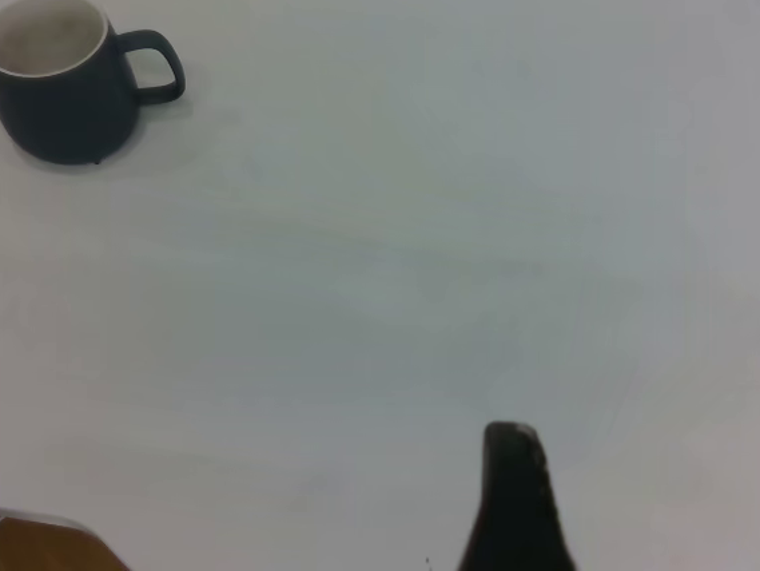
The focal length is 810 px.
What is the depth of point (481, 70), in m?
0.626
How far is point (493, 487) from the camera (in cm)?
10.4
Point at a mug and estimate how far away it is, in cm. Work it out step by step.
Location: (67, 96)
Opposite edges: (4, 126), (115, 32)
Apparent size = √((115 - 4)² + (126 - 32)²) = 145 px
Actual size ≈ 9.8 cm
Distance from the camera = focal length · actual size / apparent size = 810 · 9.8 / 145 = 54.7 cm
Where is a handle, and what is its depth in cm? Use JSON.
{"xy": [143, 39], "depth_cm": 53.7}
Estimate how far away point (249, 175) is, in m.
0.566
